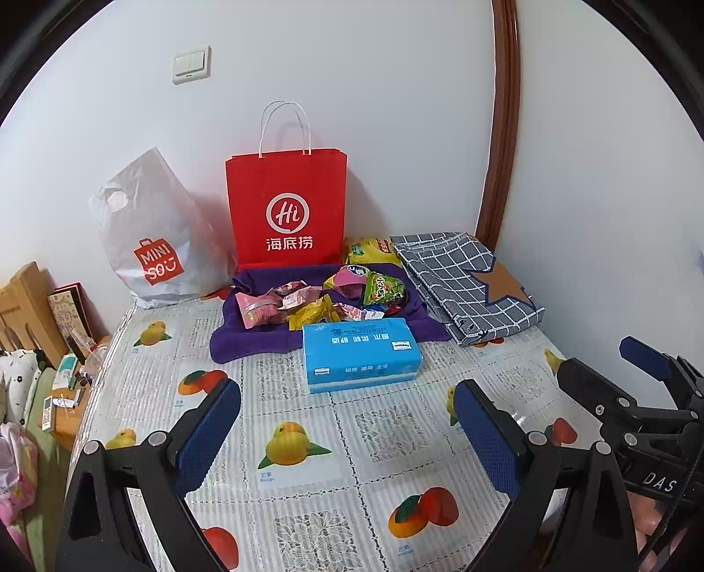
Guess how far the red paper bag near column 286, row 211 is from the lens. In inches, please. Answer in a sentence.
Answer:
The red paper bag near column 286, row 211 is at a depth of 19.6 in.
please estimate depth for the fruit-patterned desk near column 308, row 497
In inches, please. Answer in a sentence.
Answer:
The range from the camera to the fruit-patterned desk near column 308, row 497 is 9.4 in.
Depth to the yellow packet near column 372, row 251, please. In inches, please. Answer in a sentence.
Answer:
Looking through the camera, the yellow packet near column 372, row 251 is about 24.6 in away.
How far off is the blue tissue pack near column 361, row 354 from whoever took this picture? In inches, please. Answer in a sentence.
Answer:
The camera is separated from the blue tissue pack near column 361, row 354 by 13.6 in.
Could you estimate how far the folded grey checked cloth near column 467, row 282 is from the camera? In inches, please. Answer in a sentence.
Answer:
The camera is separated from the folded grey checked cloth near column 467, row 282 by 22.7 in.
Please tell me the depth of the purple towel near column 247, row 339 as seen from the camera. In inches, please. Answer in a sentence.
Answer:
In this image, the depth of the purple towel near column 247, row 339 is roughly 15.4 in.
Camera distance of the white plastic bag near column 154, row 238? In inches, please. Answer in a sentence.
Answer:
The scene depth at the white plastic bag near column 154, row 238 is 15.6 in.
